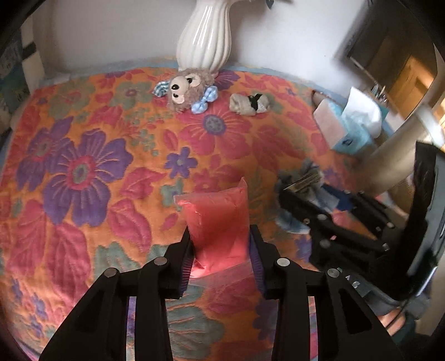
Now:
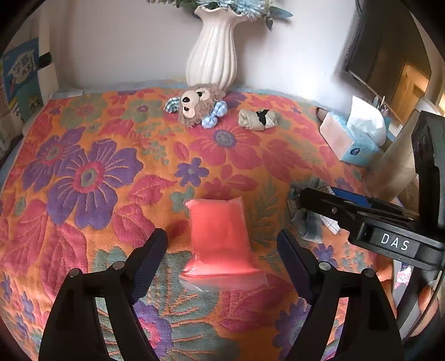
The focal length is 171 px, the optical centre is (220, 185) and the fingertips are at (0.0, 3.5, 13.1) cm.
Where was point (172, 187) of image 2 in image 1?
[162, 179]
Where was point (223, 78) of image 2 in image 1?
[215, 59]
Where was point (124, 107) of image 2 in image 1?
[112, 92]
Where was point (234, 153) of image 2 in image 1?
[223, 141]
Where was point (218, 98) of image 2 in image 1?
[209, 83]
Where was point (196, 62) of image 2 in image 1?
[187, 42]
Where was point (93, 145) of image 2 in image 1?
[82, 137]
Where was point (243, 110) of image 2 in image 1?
[235, 95]
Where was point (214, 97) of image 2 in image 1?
[205, 83]
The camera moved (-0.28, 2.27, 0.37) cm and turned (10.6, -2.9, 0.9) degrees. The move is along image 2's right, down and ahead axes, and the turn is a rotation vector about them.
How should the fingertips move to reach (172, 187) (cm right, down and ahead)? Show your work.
In image 1: (162, 179)
Lens distortion: small
Without the rotation = (162, 179) rotated by (-10.6, 2.9, -0.9) degrees = (171, 212)
Parallax in y = 212 - 187 = 25 px
Pixels from centre = 212 - 185 = 27 px
Depth = (focal length * move down - pixels from centre * move ahead) / parallax = (171 * 2.27 - 27 * 0.37) / 25 = (388.17 - 9.99) / 25 = 378.18 / 25 = 15.1 cm
Right of the camera = (x - centre x) * depth / focal length = (172 - 220) * 15.1 / 171 = -4.2 cm
Down from the camera = (y - centre y) * depth / focal length = (187 - 185) * 15.1 / 171 = 0.2 cm
Offset = (right, down, depth) - fingertips = (-4.2, 0.2, 15.1) - (0.0, 3.5, 13.1) = (-4.2, -3.3, 2.0) cm
Would the fingertips close on that exact spot? no
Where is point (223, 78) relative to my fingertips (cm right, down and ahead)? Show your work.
In image 1: (215, 59)
Lens distortion: too large to triangulate
Estimated depth ≈ 24.3 cm
Right of the camera ≈ 0.4 cm
Down from the camera ≈ -17.8 cm
Offset = (right, down, depth) - fingertips = (0.4, -17.8, 24.3) - (0.0, 3.5, 13.1) = (0.4, -21.3, 11.2) cm
Would the fingertips close on that exact spot? no
